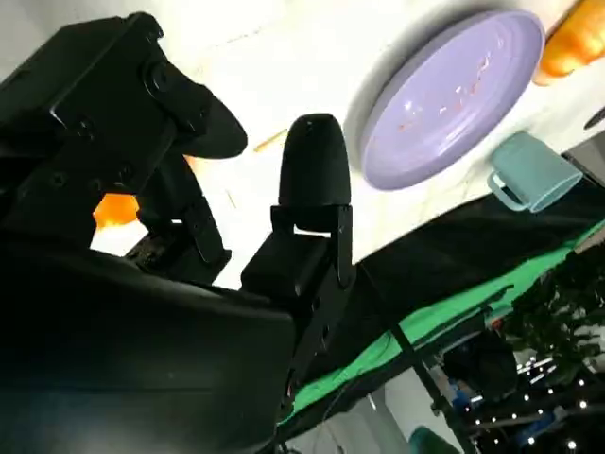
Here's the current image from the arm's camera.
Question: What depth would a depth sensor at the camera report for the roll at (x=115, y=210)?
Answer: 10.1 inches

Question: Give me the range from the camera to pixel (x=559, y=59).
Answer: 14.2 inches

Question: Measure how far the roll at (x=115, y=210) and pixel (x=326, y=108) are from each other.
Answer: 6.8 inches

Question: Give me the range from the camera to pixel (x=394, y=315).
Answer: 32.3 inches

